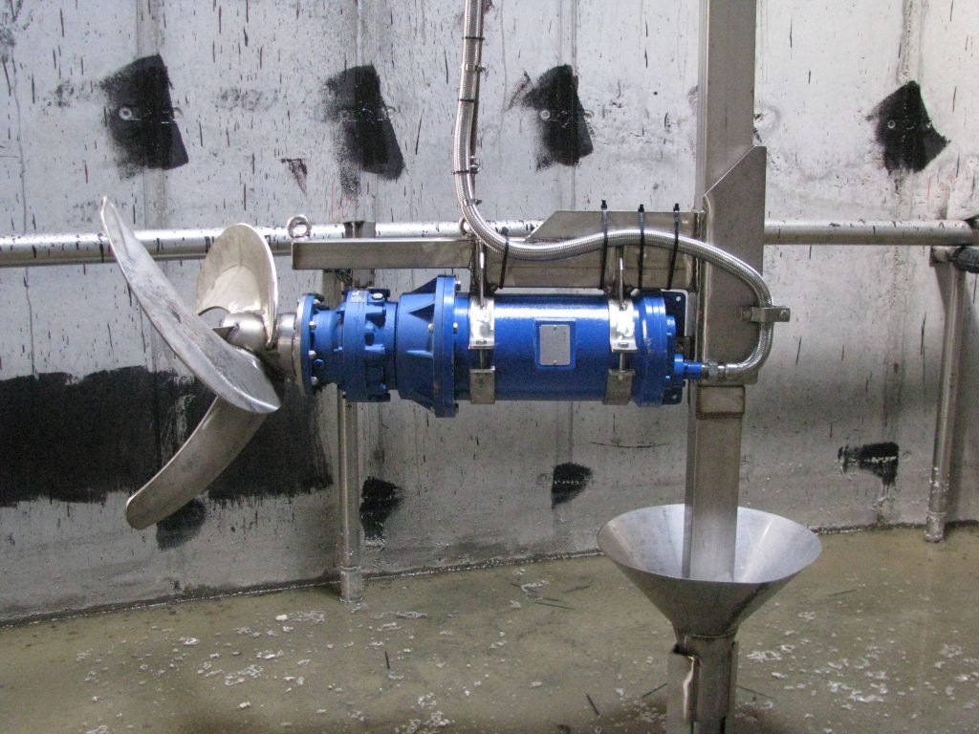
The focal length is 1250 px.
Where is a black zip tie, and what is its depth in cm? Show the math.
Position in the image: (604, 243)
Opposite edges: (602, 290), (604, 200)
Size in pixels = √((604 − 602)² + (290 − 200)²) = 90 px
True size ≈ 20.4 cm
Depth = focal length × true size ÷ size in pixels = 1250 × 20.4 ÷ 90 = 283.3 cm
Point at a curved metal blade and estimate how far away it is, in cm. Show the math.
Position in the image: (188, 326)
Opposite edges: (102, 201), (262, 412)
Size in pixels = √((262 − 102)² + (412 − 201)²) = 265 px
True size ≈ 54.5 cm
Depth = focal length × true size ÷ size in pixels = 1250 × 54.5 ÷ 265 = 257.1 cm
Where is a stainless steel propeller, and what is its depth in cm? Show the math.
Position in the image: (207, 355)
Opposite edges: (196, 495), (228, 228)
Size in pixels = √((228 − 196)² + (495 − 228)²) = 269 px
True size ≈ 59.9 cm
Depth = focal length × true size ÷ size in pixels = 1250 × 59.9 ÷ 269 = 278.3 cm
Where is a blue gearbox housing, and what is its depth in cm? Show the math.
Position in the image: (493, 347)
Opposite edges: (296, 343), (702, 367)
Size in pixels = √((702 − 296)² + (367 − 343)²) = 407 px
True size ≈ 91.5 cm
Depth = focal length × true size ÷ size in pixels = 1250 × 91.5 ÷ 407 = 281.0 cm
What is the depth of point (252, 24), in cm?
391.6
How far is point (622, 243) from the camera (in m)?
2.808
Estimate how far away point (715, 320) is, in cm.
282.5
